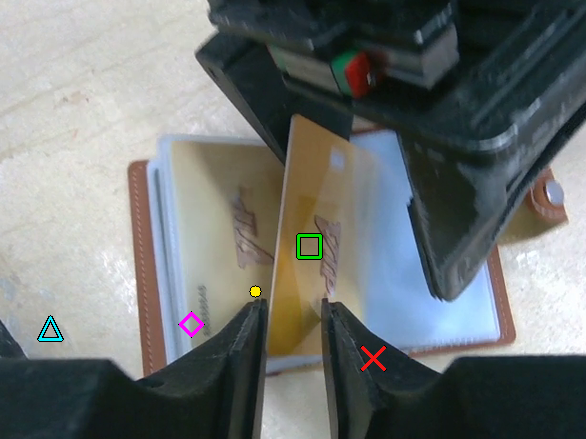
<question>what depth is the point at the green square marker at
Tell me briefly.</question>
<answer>Around 0.153 m.</answer>
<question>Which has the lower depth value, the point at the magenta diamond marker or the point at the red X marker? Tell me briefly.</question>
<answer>Should be the point at the red X marker.</answer>
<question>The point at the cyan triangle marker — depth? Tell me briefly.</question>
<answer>I'd estimate 0.191 m.</answer>
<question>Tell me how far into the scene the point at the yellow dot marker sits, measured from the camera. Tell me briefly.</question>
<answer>The depth is 0.163 m.</answer>
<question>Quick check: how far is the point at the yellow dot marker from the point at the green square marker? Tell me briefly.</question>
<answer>Estimated: 0.030 m.</answer>
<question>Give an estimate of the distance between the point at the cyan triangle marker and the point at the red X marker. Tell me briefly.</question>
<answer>My estimate is 0.169 m.</answer>
